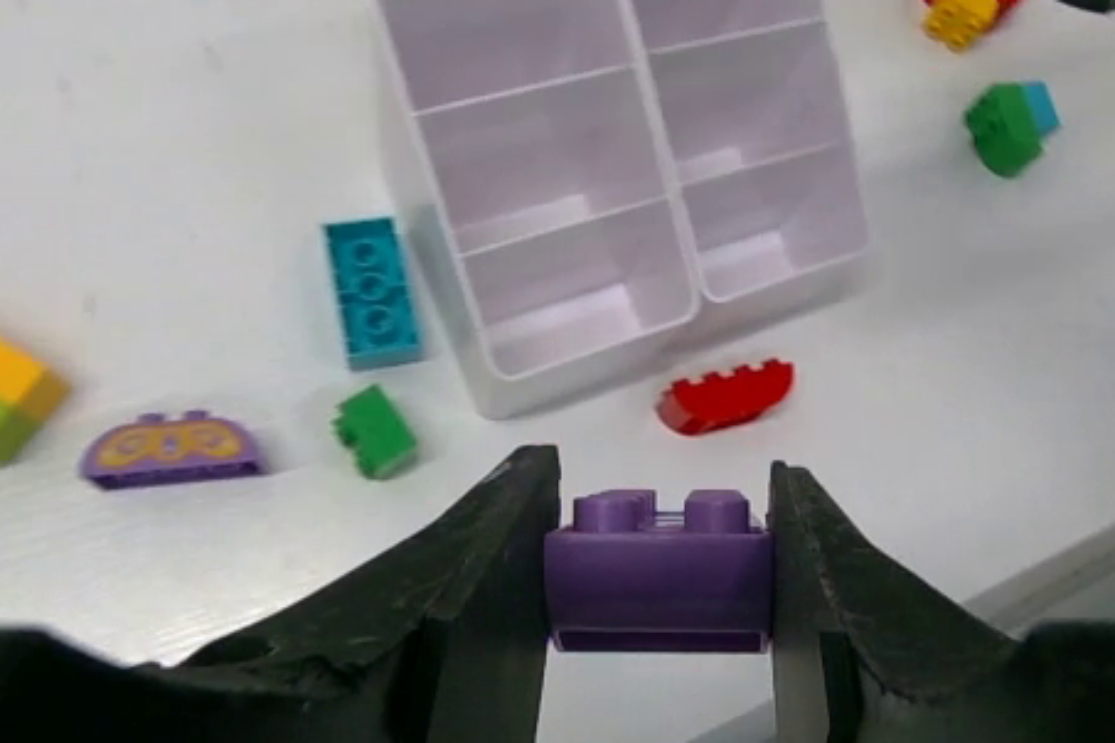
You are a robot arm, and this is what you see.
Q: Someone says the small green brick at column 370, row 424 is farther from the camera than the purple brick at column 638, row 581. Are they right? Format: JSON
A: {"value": "yes"}
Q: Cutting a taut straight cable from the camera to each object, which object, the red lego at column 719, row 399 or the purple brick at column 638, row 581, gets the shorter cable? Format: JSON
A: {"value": "the purple brick"}
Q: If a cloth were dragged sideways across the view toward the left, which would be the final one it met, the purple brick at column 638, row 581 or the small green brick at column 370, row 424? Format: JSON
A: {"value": "the small green brick"}
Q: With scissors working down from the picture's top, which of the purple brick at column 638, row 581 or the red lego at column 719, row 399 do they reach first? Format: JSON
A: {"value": "the red lego"}
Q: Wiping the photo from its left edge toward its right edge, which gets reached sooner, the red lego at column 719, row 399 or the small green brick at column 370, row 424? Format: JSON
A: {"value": "the small green brick"}
